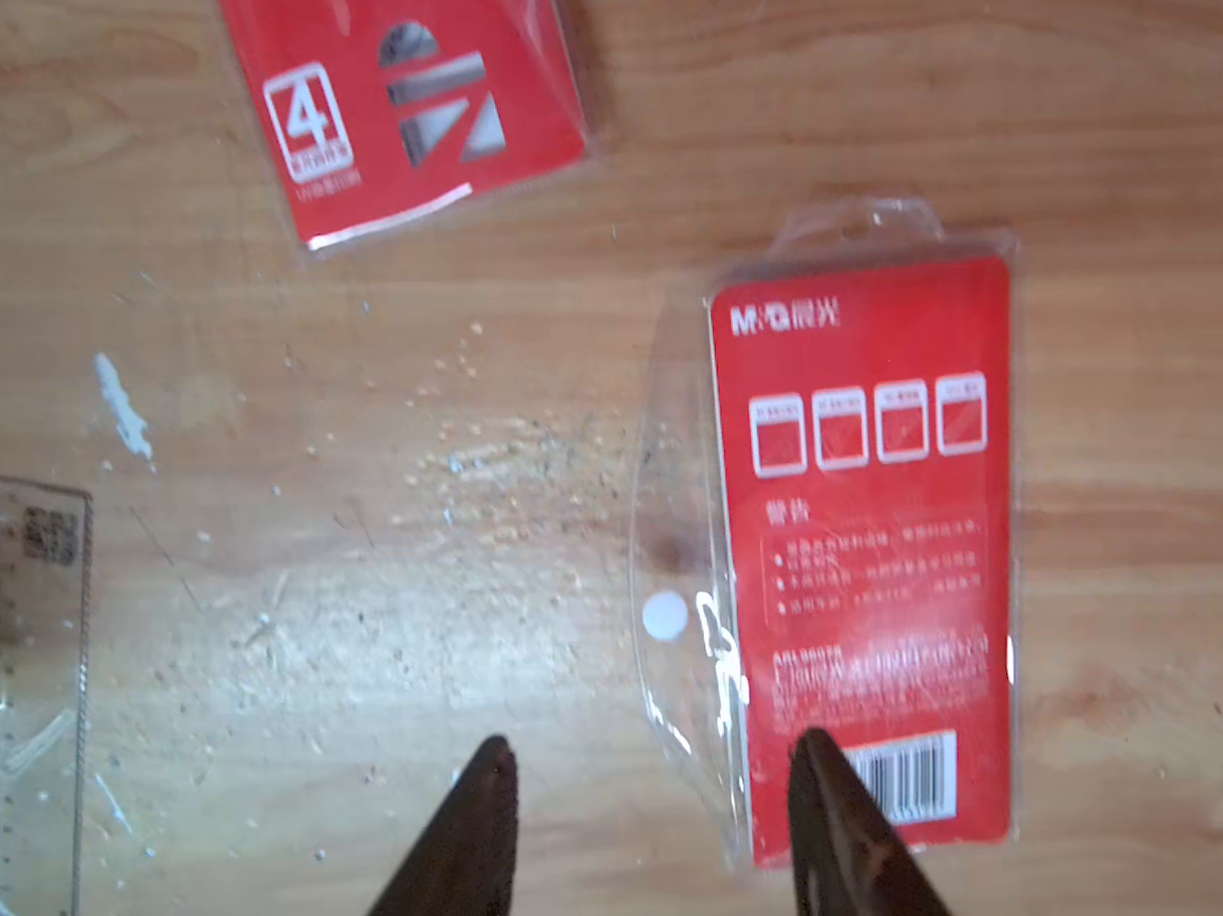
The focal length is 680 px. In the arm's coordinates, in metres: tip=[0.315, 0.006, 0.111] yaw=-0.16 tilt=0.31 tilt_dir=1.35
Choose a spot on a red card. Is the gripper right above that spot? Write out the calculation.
Red card: at (864, 359)
Spot straight below the gripper: (656, 519)
Error right in the picture ≈ 0.054 m
Error up in the picture ≈ 0.043 m
Picture right, in the arm's axes = (cos(yaw), sin(yaw)) = (cos(-0.16), sin(-0.16)) = (0.987, -0.159)
Picture up, in the arm's axes = (-sin(yaw), cos(yaw)) = (0.159, 0.987)
Move = error right * picture right + error up * picture up = 0.054 * (0.987, -0.159) + 0.043 * (0.159, 0.987) = (0.060, 0.034) m
Goal = tip + move = (0.315, 0.006) + (0.060, 0.034) = (0.375, 0.040) m
Length of the move = sqrt(0.060^2 + 0.034^2) = 0.069 m
Lined up (within 0.02 m)? 0.069 >= 0.02, so no
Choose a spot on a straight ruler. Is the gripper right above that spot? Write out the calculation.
Straight ruler: at (37, 522)
Spot straight below the gripper: (656, 519)
Error right in the picture ≈ -0.174 m
Error up in the picture ≈ -0.003 m
Picture right, in the arm's axes = (cos(yaw), sin(yaw)) = (cos(-0.16), sin(-0.16)) = (0.987, -0.159)
Picture up, in the arm's axes = (-sin(yaw), cos(yaw)) = (0.159, 0.987)
Move = error right * picture right + error up * picture up = -0.174 * (0.987, -0.159) + (-0.003) * (0.159, 0.987) = (-0.172, 0.025) m
Goal = tip + move = (0.315, 0.006) + (-0.172, 0.025) = (0.143, 0.031) m
Length of the move = sqrt((-0.172)^2 + 0.025^2) = 0.174 m
Lined up (within 0.02 m)? 0.174 >= 0.02, so no
